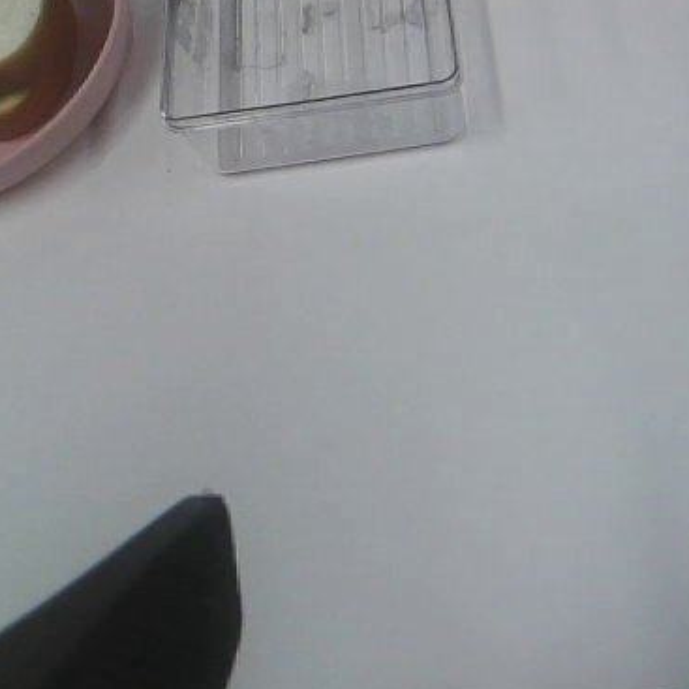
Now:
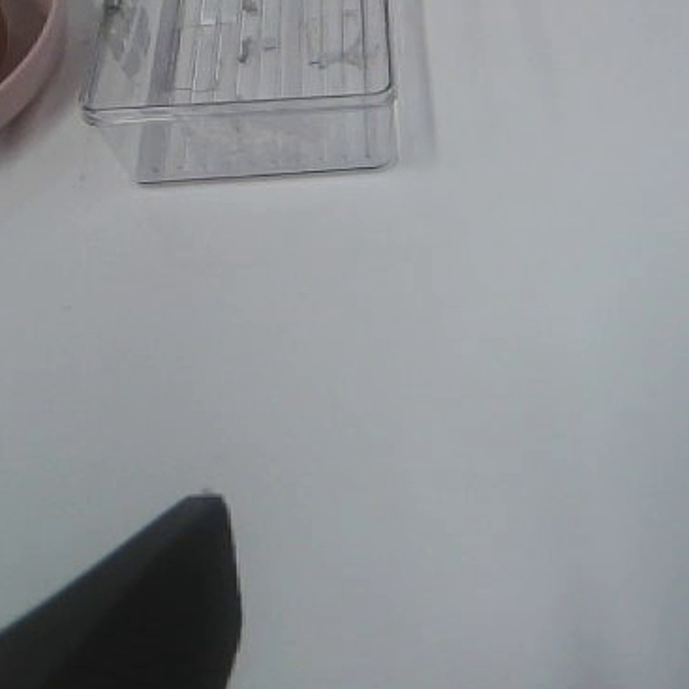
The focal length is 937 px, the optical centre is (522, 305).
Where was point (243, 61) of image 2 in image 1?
[305, 30]
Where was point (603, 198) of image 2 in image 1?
[673, 160]
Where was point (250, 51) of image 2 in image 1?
[311, 19]
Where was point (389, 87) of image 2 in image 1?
[455, 72]
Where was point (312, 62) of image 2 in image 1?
[373, 27]
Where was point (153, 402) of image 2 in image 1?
[262, 399]
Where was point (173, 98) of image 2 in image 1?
[243, 83]
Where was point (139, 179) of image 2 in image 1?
[220, 170]
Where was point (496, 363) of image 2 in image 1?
[576, 345]
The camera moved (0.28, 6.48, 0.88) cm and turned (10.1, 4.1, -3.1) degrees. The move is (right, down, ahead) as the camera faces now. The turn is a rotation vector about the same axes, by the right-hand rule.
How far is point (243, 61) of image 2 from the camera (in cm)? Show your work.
Same point in image 1: (305, 30)
Lens distortion: small
With the camera's turn undone = (305, 30) rotated by (-10.1, -4.1, 3.1) degrees = (253, 186)
Disparity in y = 186 - 61 = 125 px
Pixels from centre = 186 - 305 = -119 px
Depth = (focal length * move down - pixels from centre * move ahead) / disparity = (937 * 6.48 - (-119) * 0.88) / 125 = (6071.76 - (-104.72)) / 125 = 6176.48 / 125 = 49.4 cm
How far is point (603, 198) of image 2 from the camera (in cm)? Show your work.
Same point in image 1: (673, 160)
Lens distortion: small
With the camera's turn undone = (673, 160) rotated by (-10.1, -4.1, 3.1) degrees = (607, 333)
Disparity in y = 333 - 198 = 135 px
Pixels from centre = 333 - 305 = 28 px
Depth = (focal length * move down - pixels from centre * move ahead) / disparity = (937 * 6.48 - 28 * 0.88) / 135 = (6071.76 - 24.64) / 135 = 6047.12 / 135 = 44.8 cm
